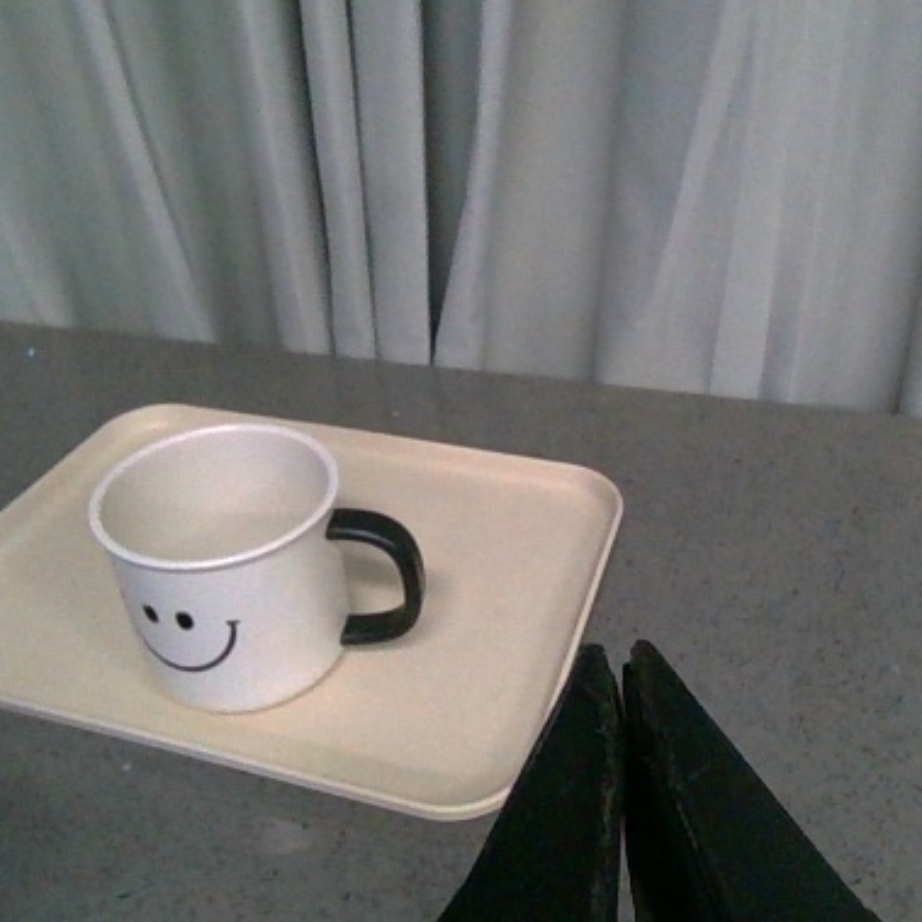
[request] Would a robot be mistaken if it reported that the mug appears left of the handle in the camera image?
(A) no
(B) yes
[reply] A
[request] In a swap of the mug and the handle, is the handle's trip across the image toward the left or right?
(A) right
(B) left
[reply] B
